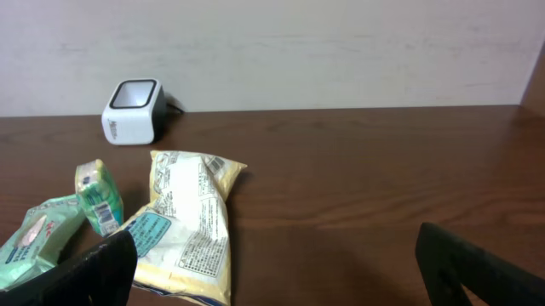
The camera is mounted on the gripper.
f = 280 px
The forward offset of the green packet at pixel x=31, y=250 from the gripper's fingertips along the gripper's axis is 12.7 centimeters.
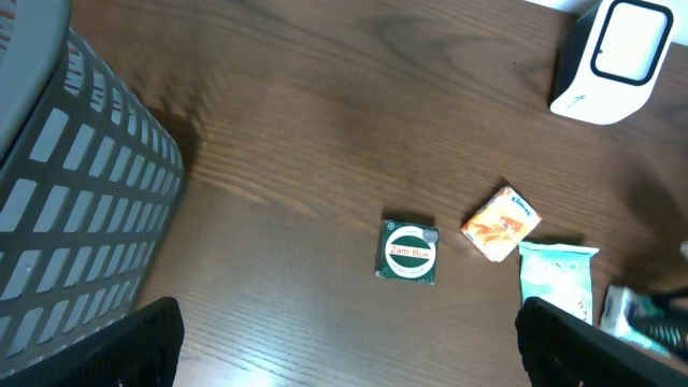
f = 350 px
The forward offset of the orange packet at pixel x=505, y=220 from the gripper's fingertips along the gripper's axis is 26.6 centimeters.
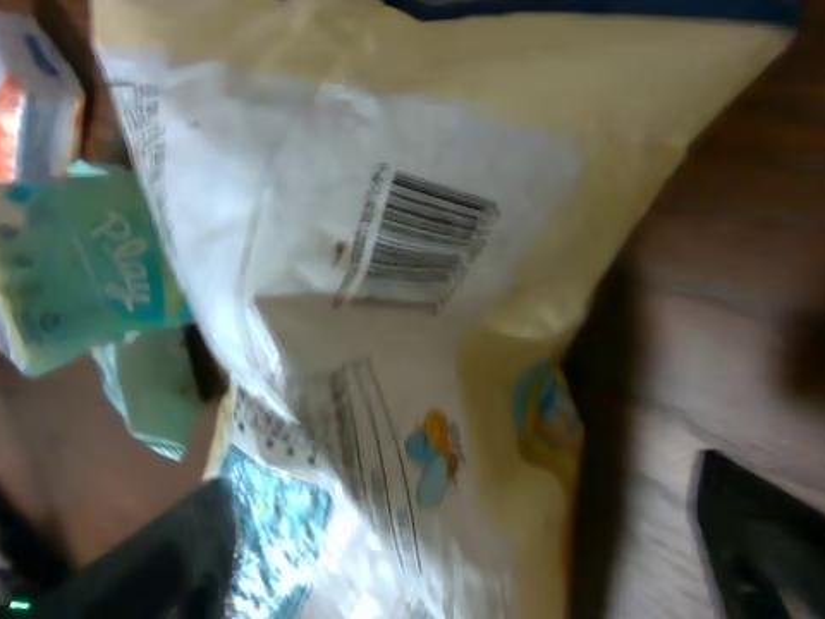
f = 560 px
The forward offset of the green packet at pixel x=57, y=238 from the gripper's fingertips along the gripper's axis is 7.1 centimeters.
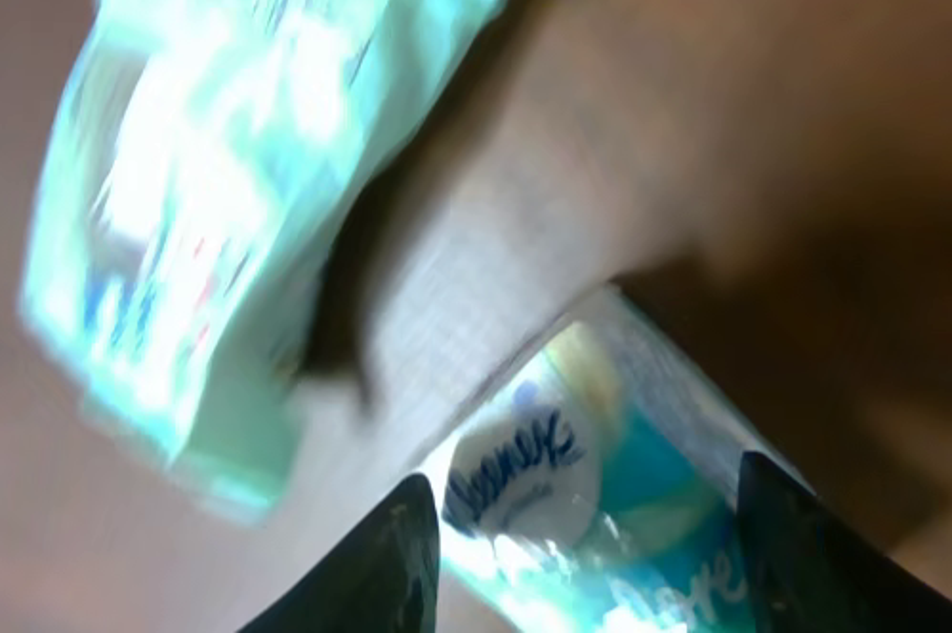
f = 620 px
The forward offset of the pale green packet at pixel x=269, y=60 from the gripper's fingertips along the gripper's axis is 2.2 centimeters.
